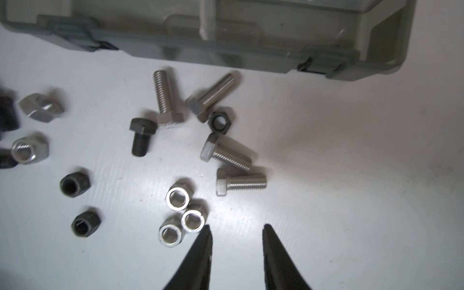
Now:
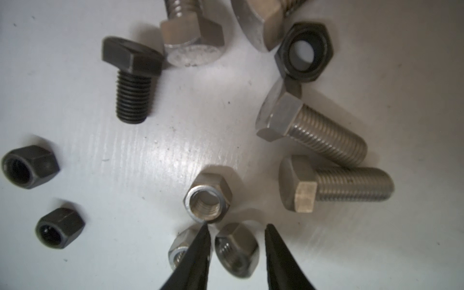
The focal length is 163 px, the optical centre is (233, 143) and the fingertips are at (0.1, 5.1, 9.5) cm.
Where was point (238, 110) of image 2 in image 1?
[194, 147]
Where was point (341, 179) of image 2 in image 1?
[241, 178]
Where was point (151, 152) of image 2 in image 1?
[147, 172]
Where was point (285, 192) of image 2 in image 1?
[215, 187]
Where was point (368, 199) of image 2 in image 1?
[255, 188]
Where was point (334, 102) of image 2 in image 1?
[239, 142]
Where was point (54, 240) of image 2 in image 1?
[83, 230]
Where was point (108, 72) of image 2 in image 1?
[128, 133]
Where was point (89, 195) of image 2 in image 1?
[107, 201]
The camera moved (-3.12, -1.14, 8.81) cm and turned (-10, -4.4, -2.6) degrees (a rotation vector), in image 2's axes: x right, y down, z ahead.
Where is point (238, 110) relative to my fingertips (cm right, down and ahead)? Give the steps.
Match in image 1: (194, 147)
Lens distortion: small
With the camera's turn undone = (194, 147) rotated by (10, 4.4, 2.6) degrees = (207, 117)
Shift in x = 207 − 238 = -31 px
Pixels from centre = 207 − 233 = -26 px
Depth = (focal length × move right − pixels from centre × move ahead) / shift = (163 × (-3.12) − (-26) × 8.81) / (-31) = (-508.56 − (-229.06)) / (-31) = -279.5 / (-31) = 9.0 cm
Right of the camera = (x − centre x) × depth / focal length = (238 − 233) × 9.0 / 163 = 0.3 cm
Down from the camera = (y − centre y) × depth / focal length = (110 − 143) × 9.0 / 163 = -1.8 cm
Offset = (right, down, depth) − fingertips = (0.3, -1.8, 9.0) − (0.1, 5.1, 9.5) = (0.2, -6.9, -0.5) cm
Would the fingertips close on that exact spot? no
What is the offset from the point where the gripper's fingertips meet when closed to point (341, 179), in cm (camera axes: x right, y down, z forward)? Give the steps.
Match in image 1: (241, 178)
Lens distortion: small
With the camera's turn undone = (241, 178) rotated by (10, 4.4, 2.6) degrees = (252, 150)
Shift in x = 252 − 341 = -89 px
Pixels from centre = 252 − 233 = 19 px
Depth = (focal length × move right − pixels from centre × move ahead) / shift = (163 × (-3.12) − 19 × 8.81) / (-89) = (-508.56 − 167.39) / (-89) = -675.95 / (-89) = 7.6 cm
Right of the camera = (x − centre x) × depth / focal length = (341 − 233) × 7.6 / 163 = 5.0 cm
Down from the camera = (y − centre y) × depth / focal length = (179 − 143) × 7.6 / 163 = 1.7 cm
Offset = (right, down, depth) − fingertips = (5.0, 1.7, 7.6) − (0.1, 5.1, 9.5) = (4.9, -3.4, -1.9) cm
Would the fingertips close on that exact spot? no
